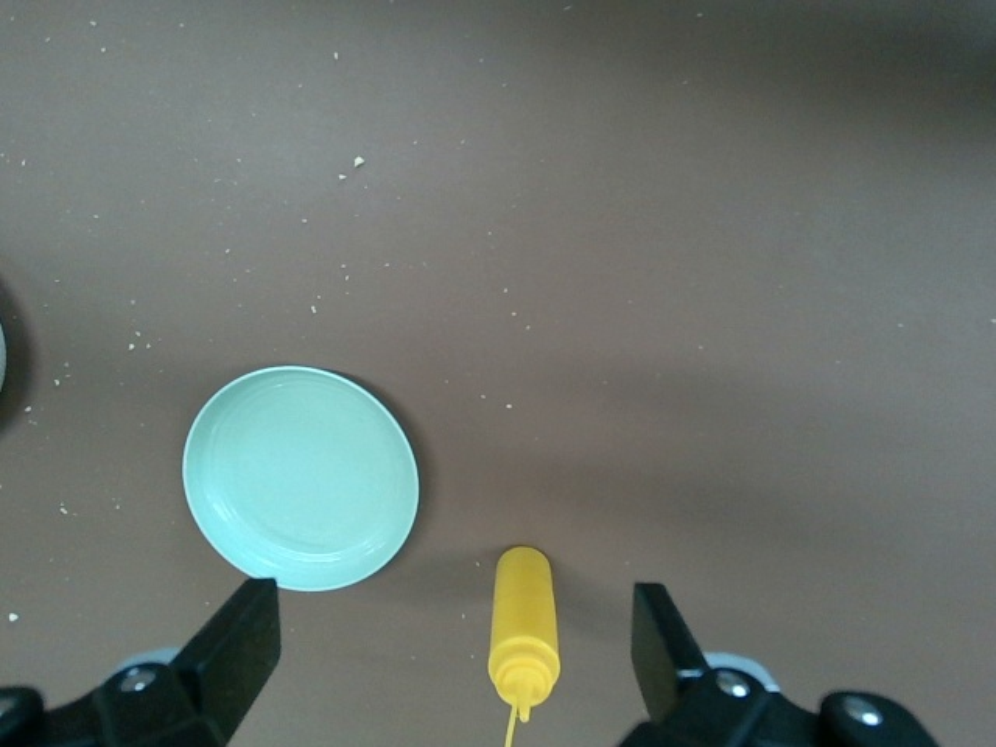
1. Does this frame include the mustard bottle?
Yes
